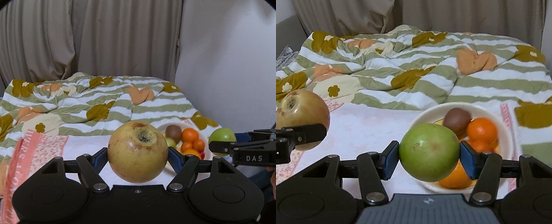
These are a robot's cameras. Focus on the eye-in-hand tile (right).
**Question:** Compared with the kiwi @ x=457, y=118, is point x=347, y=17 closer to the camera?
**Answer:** No

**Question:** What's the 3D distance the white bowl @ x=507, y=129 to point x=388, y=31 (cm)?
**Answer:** 133.3 centimeters

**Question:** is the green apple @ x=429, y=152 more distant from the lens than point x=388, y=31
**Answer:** No

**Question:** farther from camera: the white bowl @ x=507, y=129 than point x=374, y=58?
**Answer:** No

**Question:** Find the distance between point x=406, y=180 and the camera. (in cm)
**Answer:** 30.7 centimeters

